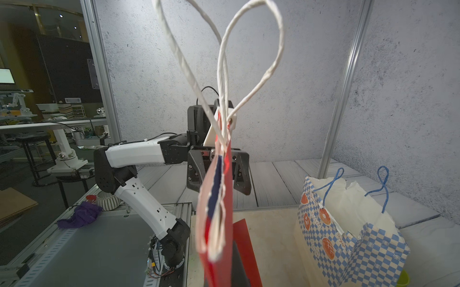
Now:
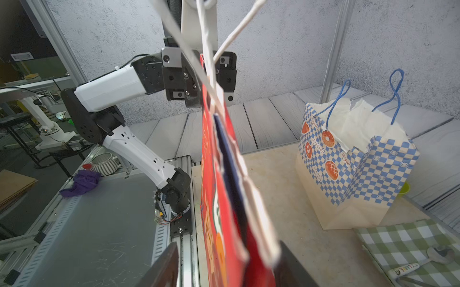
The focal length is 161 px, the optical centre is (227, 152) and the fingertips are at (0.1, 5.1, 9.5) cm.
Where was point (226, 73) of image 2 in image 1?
[238, 167]
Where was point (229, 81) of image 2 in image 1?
[241, 175]
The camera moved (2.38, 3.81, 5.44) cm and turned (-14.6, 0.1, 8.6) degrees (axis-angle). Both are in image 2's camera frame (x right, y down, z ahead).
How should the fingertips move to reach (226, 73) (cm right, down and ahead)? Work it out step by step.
Match in image 1: (238, 167)
Lens distortion: small, but non-square pixels can throw off triangulation
Depth ≈ 21.7 cm
Right of the camera ≈ -0.1 cm
Down from the camera ≈ -10.0 cm
Offset = (right, down, depth) - fingertips = (-0.1, -10.0, 21.7) - (0.1, 5.1, 9.5) = (-0.2, -15.1, 12.2) cm
Is that point where the fingertips would close? no
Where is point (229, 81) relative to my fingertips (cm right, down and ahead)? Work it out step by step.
Match in image 1: (241, 175)
Lens distortion: small, but non-square pixels can throw off triangulation
Depth ≈ 22.6 cm
Right of the camera ≈ 0.4 cm
Down from the camera ≈ -9.3 cm
Offset = (right, down, depth) - fingertips = (0.4, -9.3, 22.6) - (0.1, 5.1, 9.5) = (0.3, -14.4, 13.1) cm
Is that point where the fingertips would close? no
